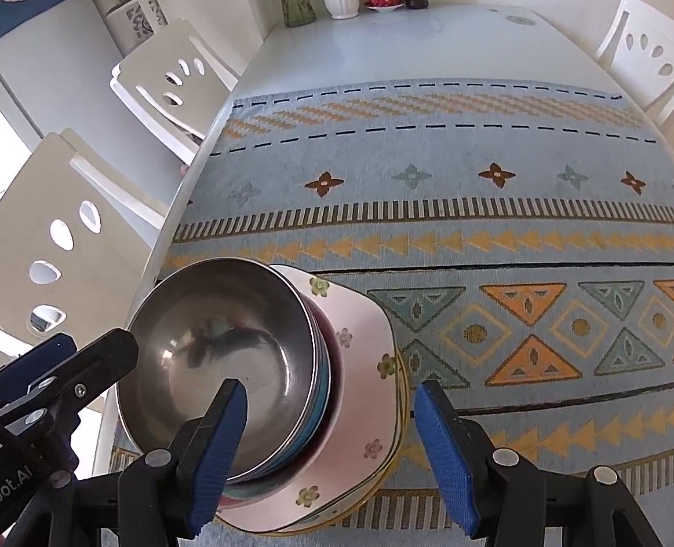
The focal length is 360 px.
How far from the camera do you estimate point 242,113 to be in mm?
545

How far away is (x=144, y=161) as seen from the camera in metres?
1.107

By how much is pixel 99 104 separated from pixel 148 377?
1.125 m

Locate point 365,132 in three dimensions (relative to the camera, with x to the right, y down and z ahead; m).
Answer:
(0.039, -0.188, 0.448)

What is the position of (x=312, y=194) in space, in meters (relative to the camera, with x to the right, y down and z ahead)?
(-0.027, -0.089, 0.397)

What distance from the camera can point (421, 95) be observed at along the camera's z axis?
48.3cm

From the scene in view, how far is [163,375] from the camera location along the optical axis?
18.4 centimetres

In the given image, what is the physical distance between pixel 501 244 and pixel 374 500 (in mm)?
250

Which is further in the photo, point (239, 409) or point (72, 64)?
point (72, 64)

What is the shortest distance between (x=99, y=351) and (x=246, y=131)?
472mm

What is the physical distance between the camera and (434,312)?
290 mm

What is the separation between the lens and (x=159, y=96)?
598mm

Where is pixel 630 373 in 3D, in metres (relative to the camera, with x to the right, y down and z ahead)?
(0.252, 0.079, 0.219)

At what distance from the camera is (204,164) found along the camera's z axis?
48.5 centimetres

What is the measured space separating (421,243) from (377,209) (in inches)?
2.47

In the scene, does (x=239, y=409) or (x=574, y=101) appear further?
(x=574, y=101)

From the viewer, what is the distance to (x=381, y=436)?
198mm

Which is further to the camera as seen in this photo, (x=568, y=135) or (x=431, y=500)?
(x=568, y=135)

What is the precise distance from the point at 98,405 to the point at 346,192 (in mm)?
419

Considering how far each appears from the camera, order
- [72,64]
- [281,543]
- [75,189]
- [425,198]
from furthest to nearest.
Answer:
[72,64] > [75,189] > [425,198] > [281,543]

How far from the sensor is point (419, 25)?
0.694 metres

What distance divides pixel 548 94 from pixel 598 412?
485 mm

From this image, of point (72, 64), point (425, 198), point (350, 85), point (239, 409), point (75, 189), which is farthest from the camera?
point (72, 64)
